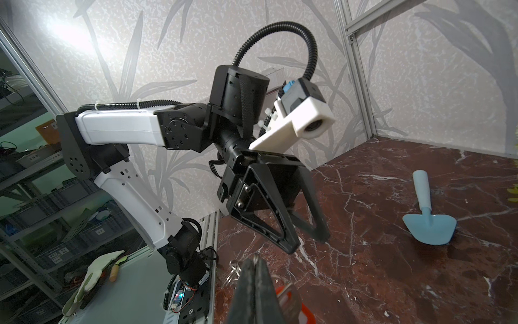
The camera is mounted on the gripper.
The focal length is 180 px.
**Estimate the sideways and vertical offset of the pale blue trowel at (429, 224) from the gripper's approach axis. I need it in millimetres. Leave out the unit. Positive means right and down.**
+336, +162

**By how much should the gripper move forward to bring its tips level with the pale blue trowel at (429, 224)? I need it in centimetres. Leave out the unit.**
19.2

